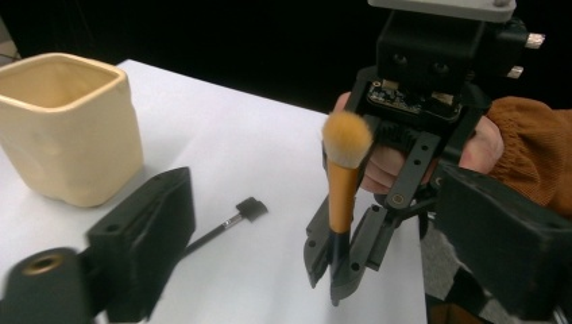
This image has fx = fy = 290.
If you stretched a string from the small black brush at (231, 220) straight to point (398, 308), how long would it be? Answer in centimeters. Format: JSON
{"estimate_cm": 16.9}
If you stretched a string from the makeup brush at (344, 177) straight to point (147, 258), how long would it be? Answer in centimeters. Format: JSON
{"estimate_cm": 4.9}
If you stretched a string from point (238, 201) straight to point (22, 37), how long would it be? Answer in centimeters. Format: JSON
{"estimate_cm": 124.6}
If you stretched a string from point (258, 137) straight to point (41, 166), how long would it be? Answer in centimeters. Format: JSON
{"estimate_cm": 23.4}
